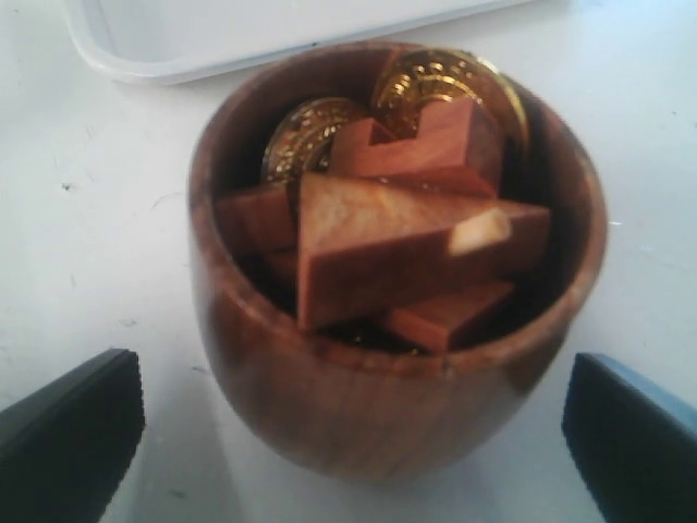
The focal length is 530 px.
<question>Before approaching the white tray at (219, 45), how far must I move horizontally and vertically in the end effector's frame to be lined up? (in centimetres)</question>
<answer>5.2 centimetres to the left and 6.8 centimetres up.</answer>
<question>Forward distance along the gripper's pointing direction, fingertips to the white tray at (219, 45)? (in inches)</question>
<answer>~4.8 inches.</answer>
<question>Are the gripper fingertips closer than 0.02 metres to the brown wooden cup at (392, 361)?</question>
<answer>No.</answer>
